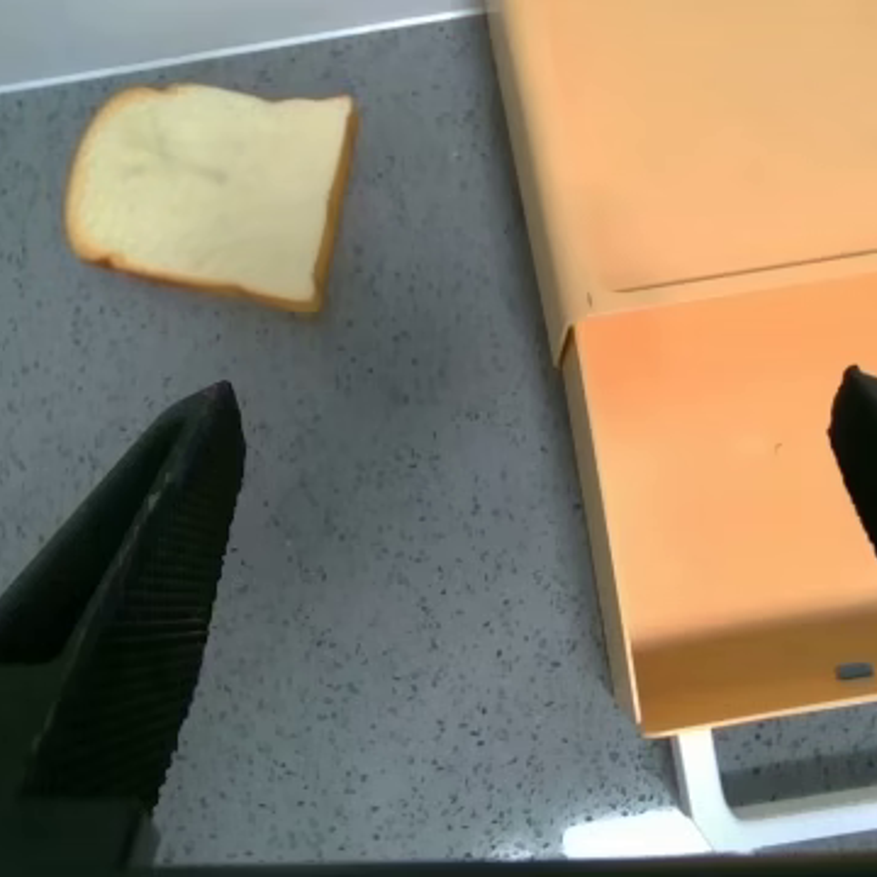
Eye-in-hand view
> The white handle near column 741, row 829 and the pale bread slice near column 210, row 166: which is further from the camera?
pale bread slice
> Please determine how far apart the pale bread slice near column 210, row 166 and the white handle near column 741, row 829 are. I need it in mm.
386
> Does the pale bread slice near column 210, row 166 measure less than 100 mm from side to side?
No
